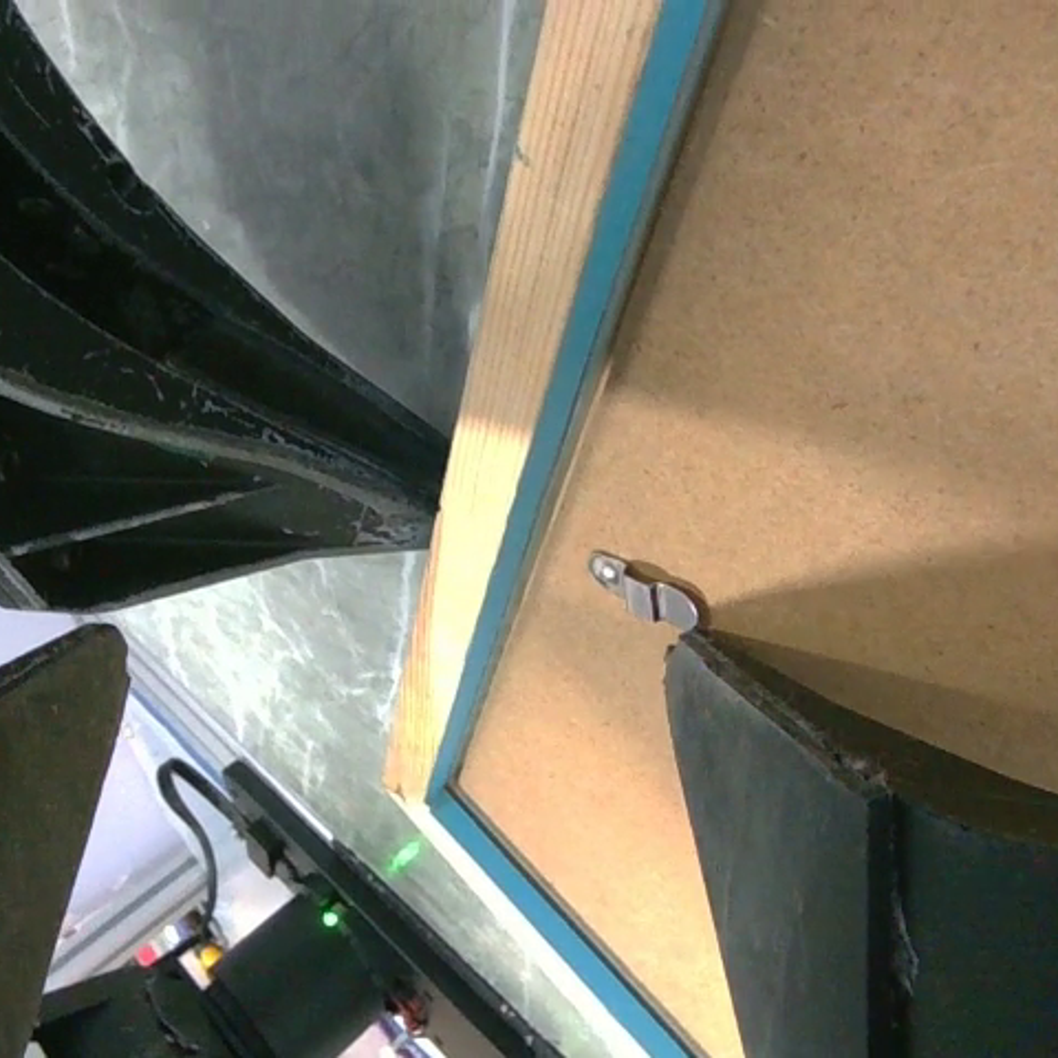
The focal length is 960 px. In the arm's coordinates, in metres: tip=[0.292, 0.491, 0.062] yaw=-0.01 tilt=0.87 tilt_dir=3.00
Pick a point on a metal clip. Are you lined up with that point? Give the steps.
Metal clip: at (660, 600)
Going straight down, the gripper lands at: (545, 547)
Offset right in the picture ~ 0.022 m
Offset up in the picture ~ 0.003 m
Picture right, in the arm's axes = (cos(yaw), sin(yaw)) = (cos(-0.01), sin(-0.01)) = (1.000, -0.010)
Picture up, in the arm's axes = (-sin(yaw), cos(yaw)) = (0.010, 1.000)
Move = offset right * picture right + offset up * picture up = 0.022 * (1.000, -0.010) + 0.003 * (0.010, 1.000) = (0.022, 0.003) m
New position = tip + move = (0.292, 0.491) + (0.022, 0.003) = (0.314, 0.494) m
Distance to move = sqrt(0.022**2 + 0.003**2) = 0.022 m
Lined up (within 0.02 m)? 0.022 >= 0.02, so no
